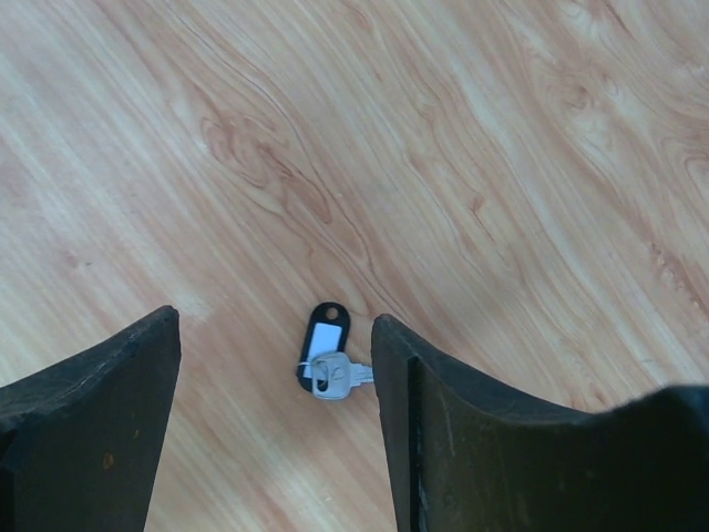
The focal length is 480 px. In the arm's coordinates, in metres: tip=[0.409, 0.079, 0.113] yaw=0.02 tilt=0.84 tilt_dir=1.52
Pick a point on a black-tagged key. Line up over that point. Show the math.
Black-tagged key: pixel (324, 357)
Going straight down, the gripper lands at: (270, 290)
Gap right in the image ≈ 0.027 m
Gap up in the image ≈ -0.035 m
Image right, in the arm's axes = (cos(yaw), sin(yaw)) = (cos(0.02), sin(0.02)) = (1.000, 0.020)
Image up, in the arm's axes = (-sin(yaw), cos(yaw)) = (-0.020, 1.000)
Move = gap right × image right + gap up × image up = 0.027 × (1.000, 0.020) + (-0.035) × (-0.020, 1.000) = (0.028, -0.034) m
Goal = tip + move = (0.409, 0.079) + (0.028, -0.034) = (0.437, 0.045) m
Distance to move = √(0.028² + (-0.034)²) = 0.044 m
Lined up before moving (within 0.02 m)? 0.044 ≥ 0.02, so no
